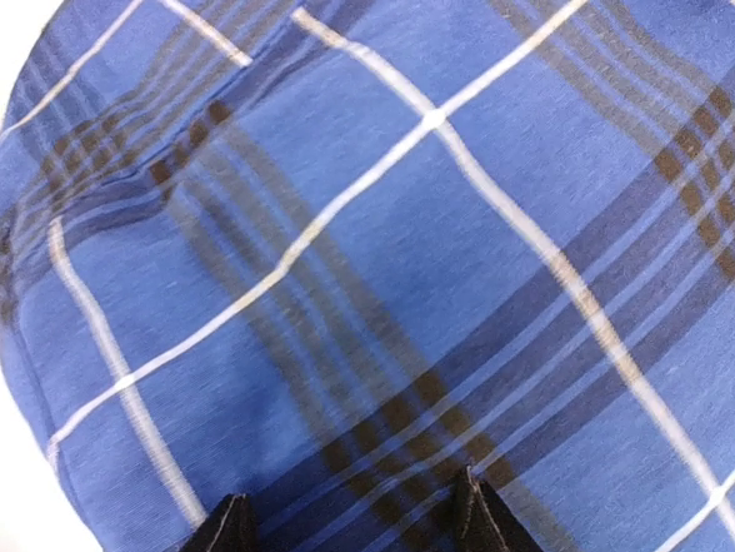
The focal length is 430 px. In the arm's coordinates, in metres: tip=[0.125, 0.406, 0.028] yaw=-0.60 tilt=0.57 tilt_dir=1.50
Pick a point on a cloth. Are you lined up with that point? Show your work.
Cloth: at (320, 257)
Where the gripper would land: (344, 515)
Gap right in the image ~ -0.007 m
Gap up in the image ~ 0.062 m
Image right, in the arm's axes = (cos(yaw), sin(yaw)) = (cos(-0.60), sin(-0.60)) = (0.825, -0.565)
Image up, in the arm's axes = (-sin(yaw), cos(yaw)) = (0.565, 0.825)
Move = gap right * image right + gap up * image up = -0.007 * (0.825, -0.565) + 0.062 * (0.565, 0.825) = (0.029, 0.055) m
Target = tip + move = (0.125, 0.406) + (0.029, 0.055) = (0.154, 0.461) m
Distance to move = sqrt(0.029**2 + 0.055**2) = 0.062 m
Lined up (within 0.02 m)? 0.062 >= 0.02, so no
